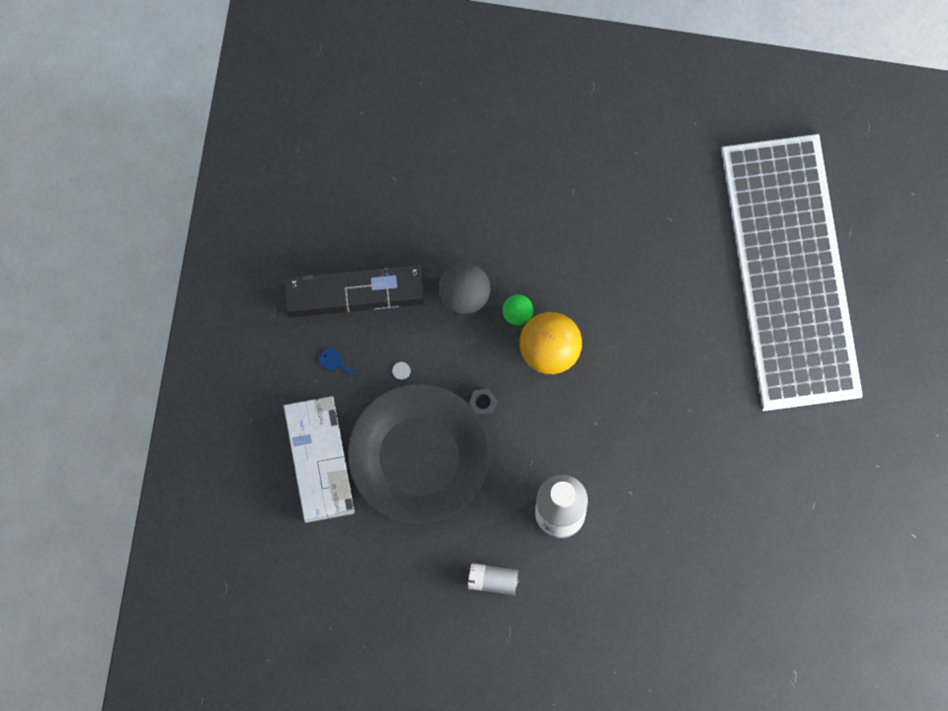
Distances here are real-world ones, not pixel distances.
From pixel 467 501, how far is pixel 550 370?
0.656 feet

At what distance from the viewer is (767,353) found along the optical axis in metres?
3.984

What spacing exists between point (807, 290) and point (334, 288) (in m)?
0.620

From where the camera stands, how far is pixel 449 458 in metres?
3.970

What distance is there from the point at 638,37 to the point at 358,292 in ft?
1.702

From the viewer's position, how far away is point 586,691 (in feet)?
12.828

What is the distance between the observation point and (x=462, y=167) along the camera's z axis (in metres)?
4.057

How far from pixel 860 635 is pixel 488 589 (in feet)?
1.584

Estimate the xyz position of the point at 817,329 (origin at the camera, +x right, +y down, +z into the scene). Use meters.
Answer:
(0.449, -0.034, 3.992)

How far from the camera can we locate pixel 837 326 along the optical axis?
157.14 inches

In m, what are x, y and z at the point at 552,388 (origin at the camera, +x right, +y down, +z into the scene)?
(0.103, 0.043, 3.993)

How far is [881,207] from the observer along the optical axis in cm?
404.2

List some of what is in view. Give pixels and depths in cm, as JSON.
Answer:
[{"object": "box", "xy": [354, 290], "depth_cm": 398.3}]

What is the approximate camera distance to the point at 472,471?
395.6 centimetres

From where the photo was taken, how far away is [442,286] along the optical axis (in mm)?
3970
